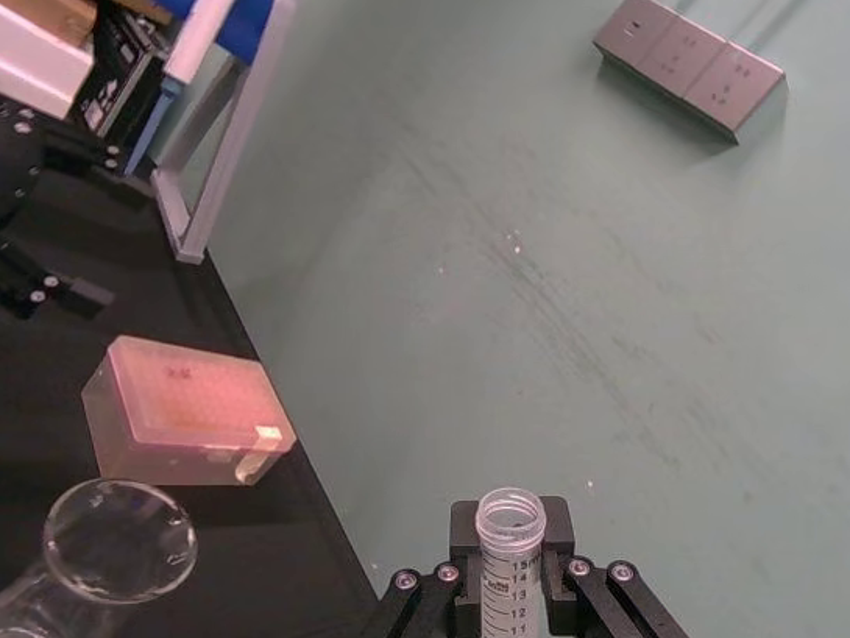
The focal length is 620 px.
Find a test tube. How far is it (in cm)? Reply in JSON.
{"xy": [509, 513], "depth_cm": 15.0}
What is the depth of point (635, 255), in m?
0.775
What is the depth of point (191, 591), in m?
0.365
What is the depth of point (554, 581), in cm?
13.9
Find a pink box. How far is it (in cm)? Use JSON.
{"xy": [180, 415], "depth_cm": 38.3}
